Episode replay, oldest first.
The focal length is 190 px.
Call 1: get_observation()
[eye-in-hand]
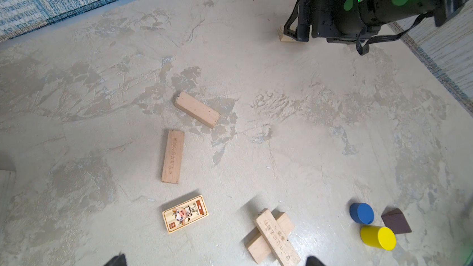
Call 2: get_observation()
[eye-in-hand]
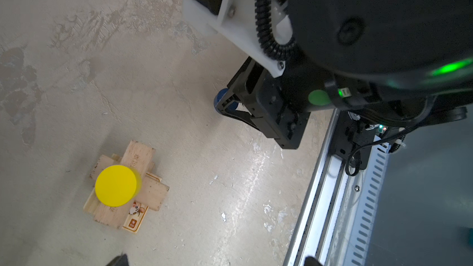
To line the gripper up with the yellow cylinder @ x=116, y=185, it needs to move 7.5 centimetres to the left.
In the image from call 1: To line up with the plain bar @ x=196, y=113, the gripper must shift left.
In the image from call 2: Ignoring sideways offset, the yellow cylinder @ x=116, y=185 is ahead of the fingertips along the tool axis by 5.6 centimetres.
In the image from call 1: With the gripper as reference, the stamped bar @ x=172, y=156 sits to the left.
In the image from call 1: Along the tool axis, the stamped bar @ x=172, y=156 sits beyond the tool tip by 18.3 centimetres.
